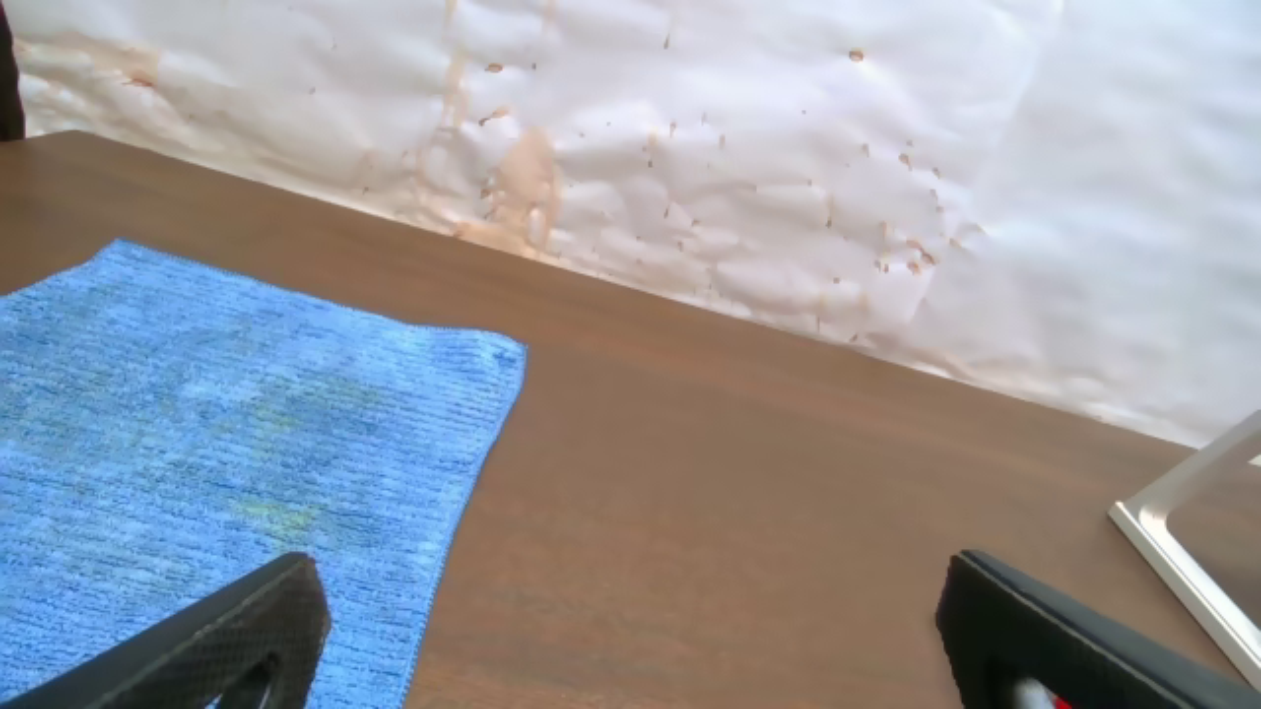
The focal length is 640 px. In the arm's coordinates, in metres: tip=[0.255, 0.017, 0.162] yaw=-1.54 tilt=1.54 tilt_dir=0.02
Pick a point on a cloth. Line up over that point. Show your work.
Cloth: at (243, 422)
Where the gripper would land: below the image
Offset right in the image ≈ -0.169 m
Offset up in the image ≈ 0.194 m
Image right, in the arm's axes = (cos(yaw), sin(yaw)) = (cos(-1.54), sin(-1.54)) = (0.031, -1.000)
Image up, in the arm's axes = (-sin(yaw), cos(yaw)) = (1.000, 0.031)
Move = offset right × image right + offset up × image up = -0.169 × (0.031, -1.000) + 0.194 × (1.000, 0.031) = (0.189, 0.175) m
New position = tip + move = (0.255, 0.017) + (0.189, 0.175) = (0.444, 0.192) m
Distance to move = √(0.189² + 0.175²) = 0.258 m
Lined up to begin with (within 0.02 m)? 0.258 ≥ 0.02, so no
